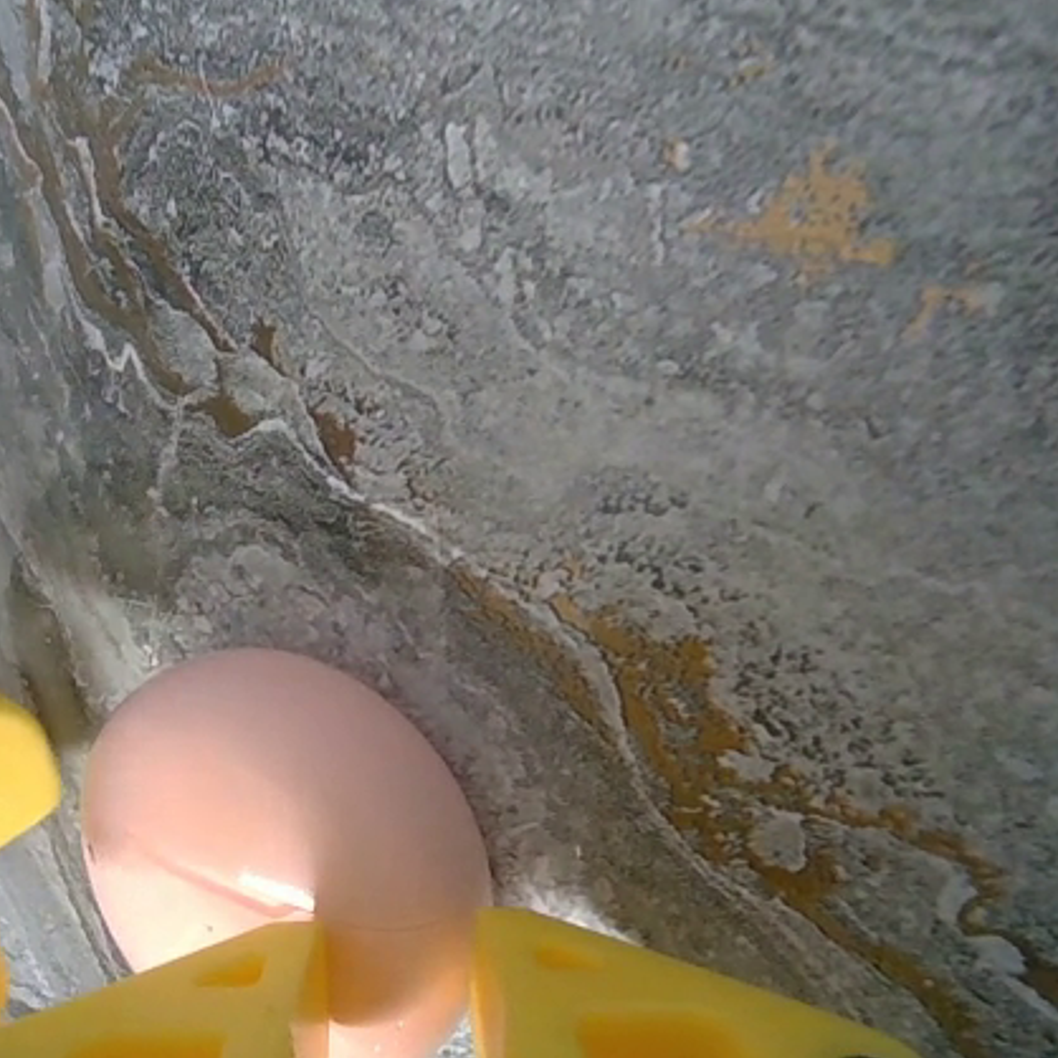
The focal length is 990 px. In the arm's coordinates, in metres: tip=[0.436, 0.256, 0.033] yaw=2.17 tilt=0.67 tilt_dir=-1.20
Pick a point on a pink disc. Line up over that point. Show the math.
Pink disc: at (259, 811)
Where the gripper would land: (399, 957)
Gap right in the picture ≈ -0.011 m
Gap up in the picture ≈ 0.015 m
Picture right, in the arm's axes = (cos(yaw), sin(yaw)) = (cos(2.17), sin(2.17)) = (-0.564, 0.826)
Picture up, in the arm's axes = (-sin(yaw), cos(yaw)) = (-0.826, -0.564)
Move = gap right · picture right + gap up · picture up = -0.011 · (-0.564, 0.826) + 0.015 · (-0.826, -0.564) = (-0.006, -0.018) m
Target = tip + move = (0.436, 0.256) + (-0.006, -0.018) = (0.430, 0.238) m
Length of the move = √((-0.006)² + (-0.018)²) = 0.019 m
Lined up to begin with (within 0.02 m)? 0.019 < 0.02, so yes
